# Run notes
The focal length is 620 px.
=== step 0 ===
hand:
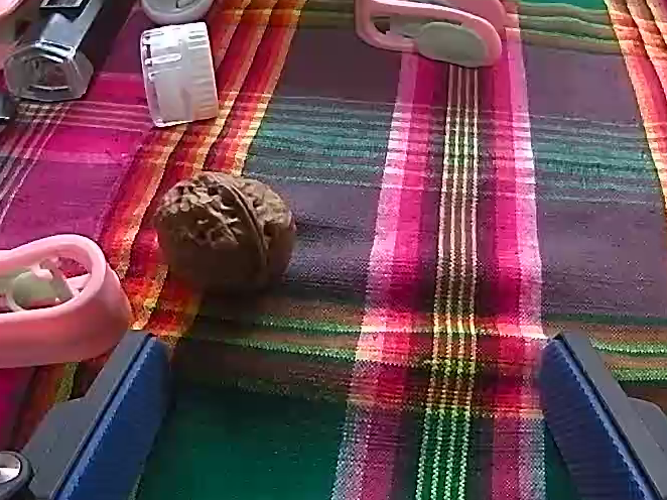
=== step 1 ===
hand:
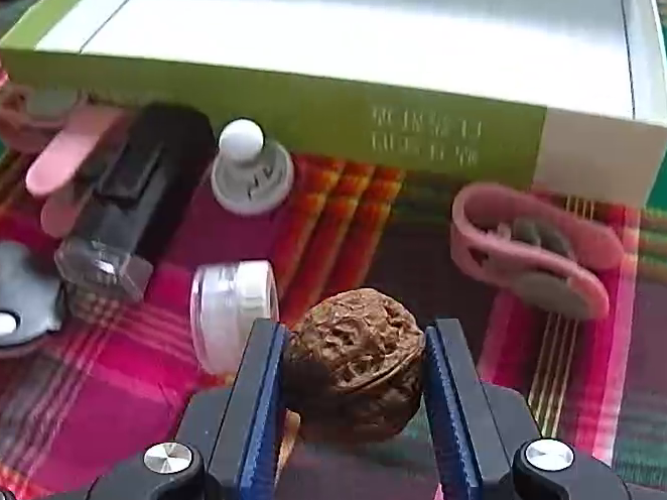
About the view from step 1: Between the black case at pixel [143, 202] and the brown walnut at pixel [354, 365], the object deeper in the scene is the black case.
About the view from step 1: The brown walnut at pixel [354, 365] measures 1.0 inches across.
